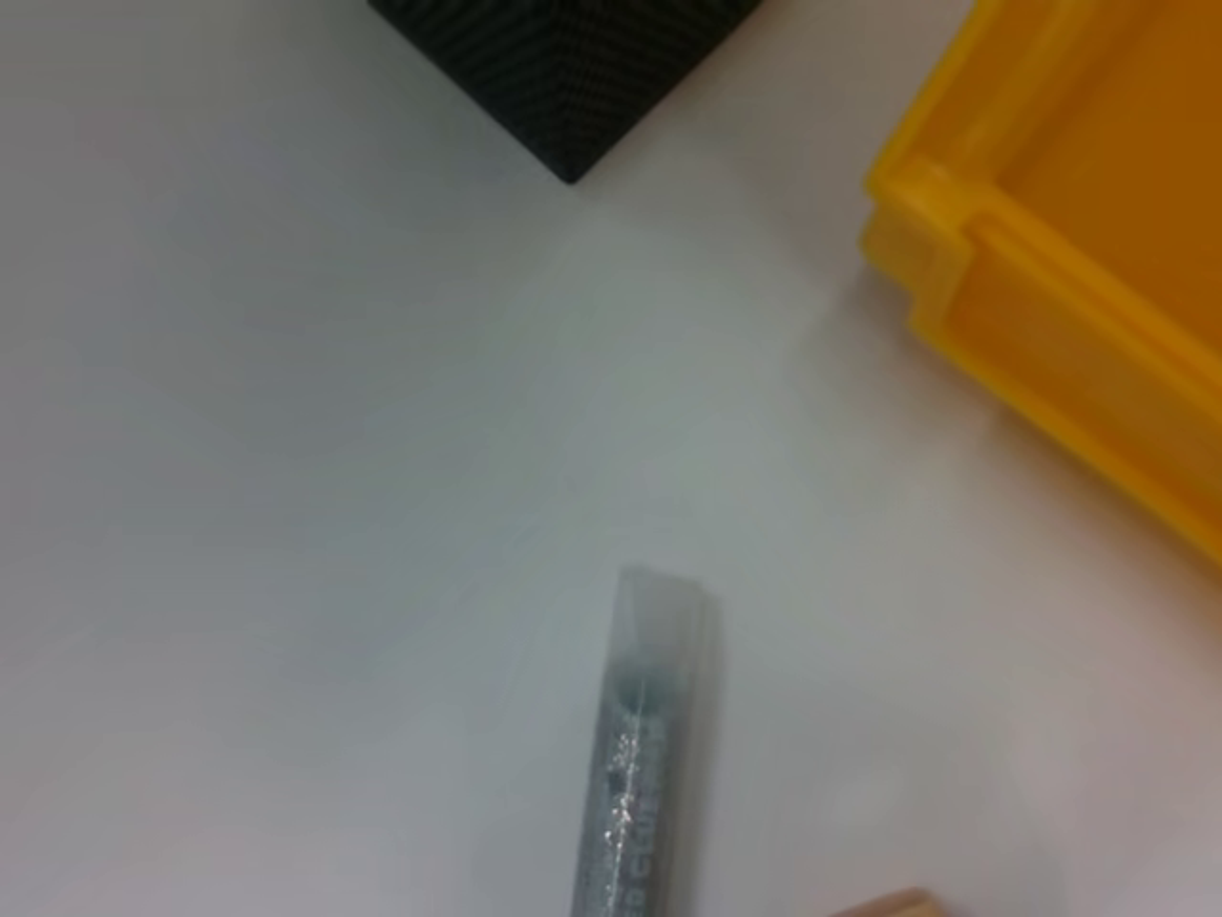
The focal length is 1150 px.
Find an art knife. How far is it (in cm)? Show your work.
Pixel: (644, 767)
Endpoints: (593, 740), (682, 753)
Apparent span = √((682 − 593)² + (753 − 740)²) = 90 px
Physical span ≈ 1.5 cm
Distance = focal length × physical span / apparent span = 1150 × 1.5 / 90 = 19.2 cm
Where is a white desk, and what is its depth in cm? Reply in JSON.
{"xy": [289, 480], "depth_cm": 20.4}
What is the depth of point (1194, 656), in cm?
19.8
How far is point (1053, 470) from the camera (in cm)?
20.3
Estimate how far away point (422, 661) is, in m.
0.198
